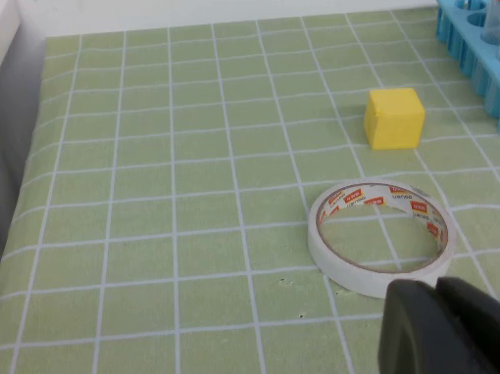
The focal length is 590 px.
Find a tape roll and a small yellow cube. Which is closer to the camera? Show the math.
Tape roll: pixel (371, 282), depth ≈ 38.5 cm
Small yellow cube: pixel (394, 111), depth ≈ 48.8 cm
Compare the depths: 38.5 < 48.8
Closer: tape roll
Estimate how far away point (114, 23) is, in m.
0.715
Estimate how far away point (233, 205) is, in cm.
46.8
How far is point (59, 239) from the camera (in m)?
0.452
